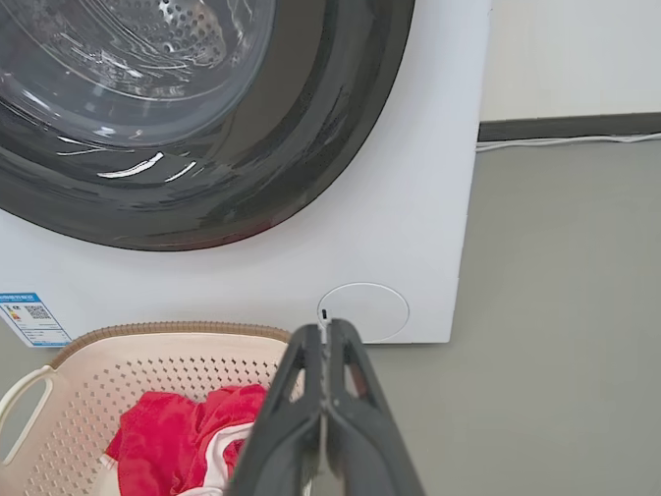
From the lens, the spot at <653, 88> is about 1140 millimetres away.
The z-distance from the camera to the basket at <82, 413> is 550 millimetres.
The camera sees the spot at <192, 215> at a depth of 498 millimetres.
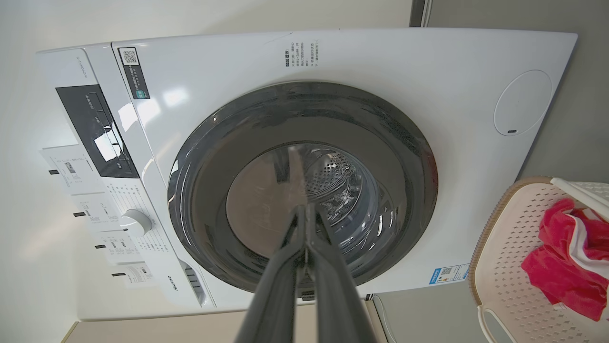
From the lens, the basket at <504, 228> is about 434 millimetres away.
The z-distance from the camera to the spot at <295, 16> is 809 millimetres.
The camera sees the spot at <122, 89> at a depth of 362 millimetres.
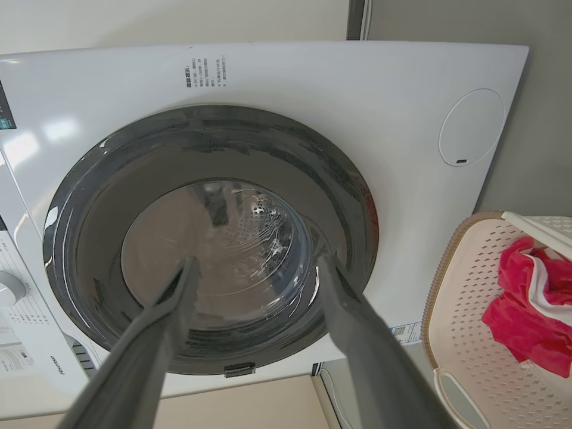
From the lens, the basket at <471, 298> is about 515 millimetres away.
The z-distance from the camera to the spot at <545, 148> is 477 millimetres.
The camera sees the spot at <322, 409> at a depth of 1668 millimetres.
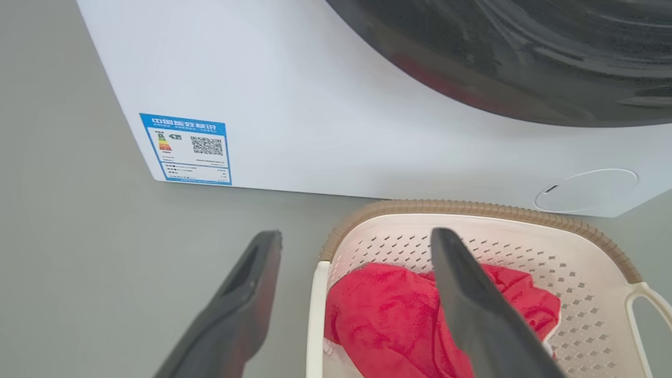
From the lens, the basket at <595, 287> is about 370 millimetres away.
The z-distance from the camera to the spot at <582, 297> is 379 millimetres.
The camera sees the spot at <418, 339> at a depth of 360 millimetres.
